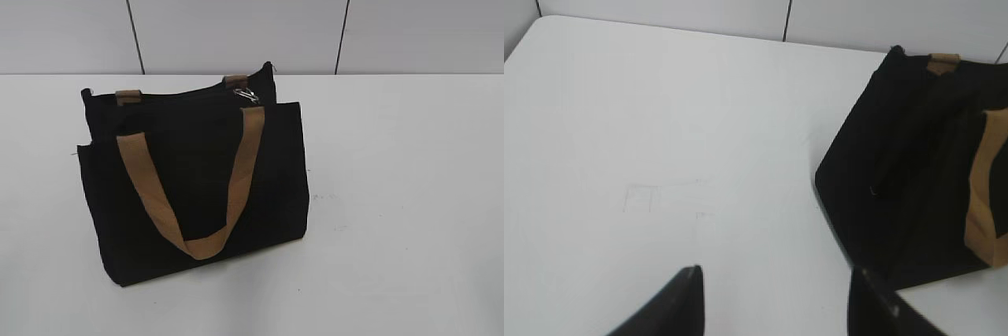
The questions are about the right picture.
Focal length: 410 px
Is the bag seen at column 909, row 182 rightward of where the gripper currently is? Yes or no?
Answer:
Yes.
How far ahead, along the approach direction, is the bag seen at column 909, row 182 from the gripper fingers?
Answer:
218 millimetres.
